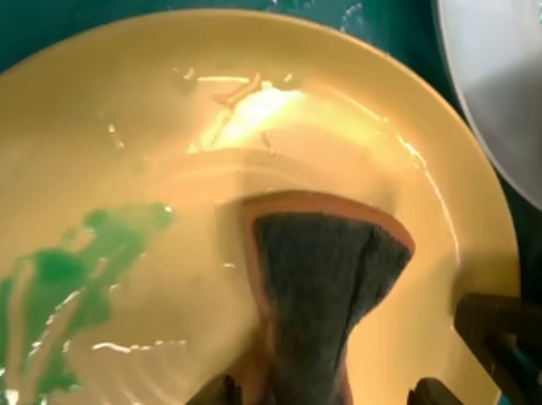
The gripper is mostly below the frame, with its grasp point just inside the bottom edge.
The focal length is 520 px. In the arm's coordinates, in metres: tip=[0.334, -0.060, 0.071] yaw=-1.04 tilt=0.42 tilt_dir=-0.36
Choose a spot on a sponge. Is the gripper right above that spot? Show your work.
Sponge: at (312, 304)
Spot straight below the gripper: (262, 303)
Offset right in the picture ~ 0.013 m
Offset up in the picture ~ 0.000 m
Picture right, in the arm's axes = (cos(yaw), sin(yaw)) = (cos(-1.04), sin(-1.04)) = (0.506, -0.862)
Picture up, in the arm's axes = (-sin(yaw), cos(yaw)) = (0.862, 0.506)
Move = offset right * picture right + offset up * picture up = 0.013 * (0.506, -0.862) + 0.000 * (0.862, 0.506) = (0.007, -0.011) m
New position = tip + move = (0.334, -0.060) + (0.007, -0.011) = (0.341, -0.071) m
Length of the move = sqrt(0.007**2 + (-0.011)**2) = 0.013 m
Lined up (within 0.02 m)? 0.013 < 0.02, so yes
